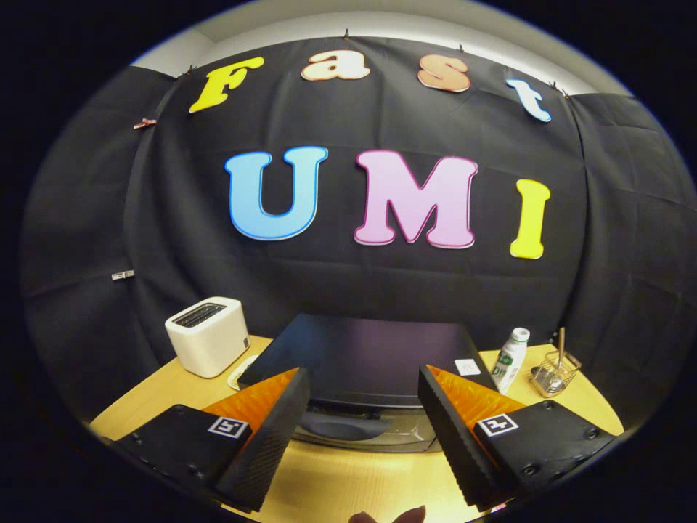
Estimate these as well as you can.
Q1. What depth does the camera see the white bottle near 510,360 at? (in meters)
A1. 0.351 m.

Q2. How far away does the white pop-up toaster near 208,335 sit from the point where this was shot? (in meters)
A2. 0.440 m.

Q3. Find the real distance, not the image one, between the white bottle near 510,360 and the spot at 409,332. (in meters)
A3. 0.230 m.

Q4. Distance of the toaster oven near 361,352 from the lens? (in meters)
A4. 0.337 m.

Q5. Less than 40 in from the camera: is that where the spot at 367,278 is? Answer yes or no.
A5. Yes.

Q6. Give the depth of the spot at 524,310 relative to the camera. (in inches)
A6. 27.4 in.

